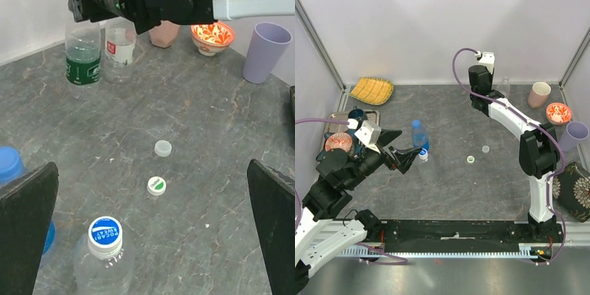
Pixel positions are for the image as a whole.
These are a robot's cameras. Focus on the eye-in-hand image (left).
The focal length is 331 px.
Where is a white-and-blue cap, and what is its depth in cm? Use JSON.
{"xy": [104, 234], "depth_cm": 28.6}
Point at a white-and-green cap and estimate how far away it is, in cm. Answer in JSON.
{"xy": [156, 186], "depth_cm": 56.5}
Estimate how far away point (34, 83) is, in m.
0.704
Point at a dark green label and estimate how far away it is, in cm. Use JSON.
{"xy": [83, 72], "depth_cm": 62.6}
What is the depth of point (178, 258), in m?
0.497
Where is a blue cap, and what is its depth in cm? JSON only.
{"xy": [5, 163], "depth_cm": 31.0}
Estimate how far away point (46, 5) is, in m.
0.761
